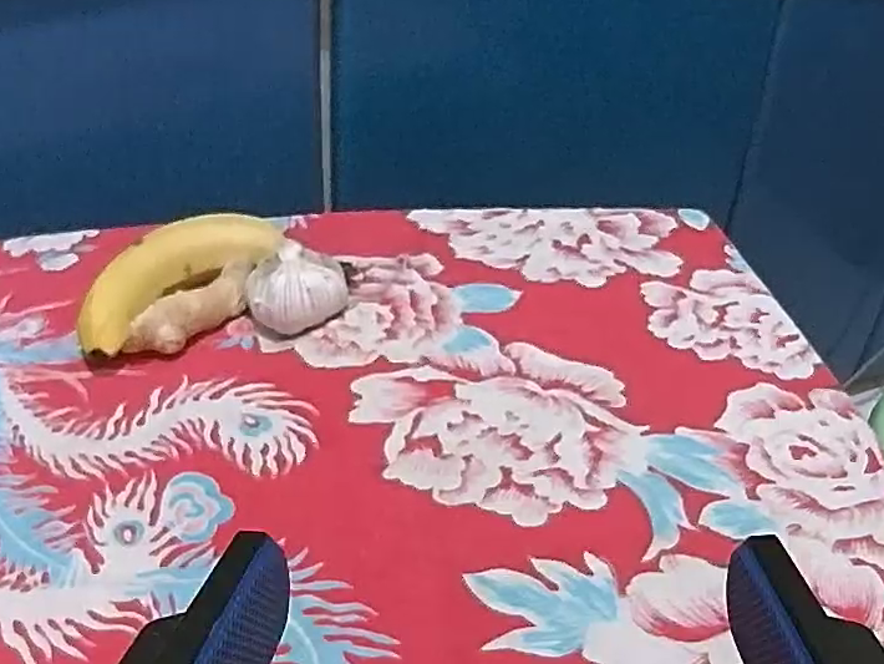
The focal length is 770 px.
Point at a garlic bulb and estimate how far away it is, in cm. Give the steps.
Pixel: (299, 285)
Opposite edges: (259, 324), (332, 258)
Size in pixels = √((332 - 259)² + (324 - 258)²) = 98 px
True size ≈ 5.1 cm
Distance = focal length × true size / size in pixels = 770 × 5.1 / 98 = 40.1 cm
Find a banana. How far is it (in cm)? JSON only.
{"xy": [182, 252], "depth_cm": 40.4}
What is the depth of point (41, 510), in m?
0.280
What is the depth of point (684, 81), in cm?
72.9
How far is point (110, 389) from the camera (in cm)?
34.7
